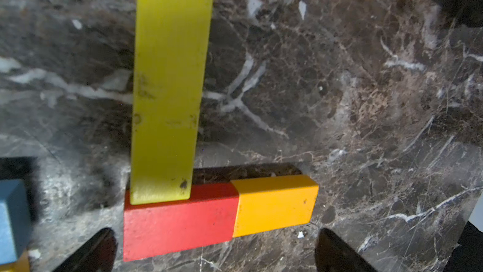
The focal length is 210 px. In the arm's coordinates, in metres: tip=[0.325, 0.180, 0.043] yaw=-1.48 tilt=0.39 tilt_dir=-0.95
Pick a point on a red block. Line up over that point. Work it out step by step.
Red block: at (176, 223)
Spot straight below the gripper: (202, 207)
Error right in the image ~ -0.015 m
Error up in the image ~ -0.006 m
Image right, in the arm's axes = (cos(yaw), sin(yaw)) = (cos(-1.48), sin(-1.48)) = (0.091, -0.996)
Image up, in the arm's axes = (-sin(yaw), cos(yaw)) = (0.996, 0.091)
Move = error right * image right + error up * image up = -0.015 * (0.091, -0.996) + (-0.006) * (0.996, 0.091) = (-0.007, 0.014) m
Target = tip + move = (0.325, 0.180) + (-0.007, 0.014) = (0.318, 0.194) m
Length of the move = sqrt((-0.007)**2 + 0.014**2) = 0.016 m
Lined up before moving (within 0.02 m)? 0.016 < 0.02, so yes
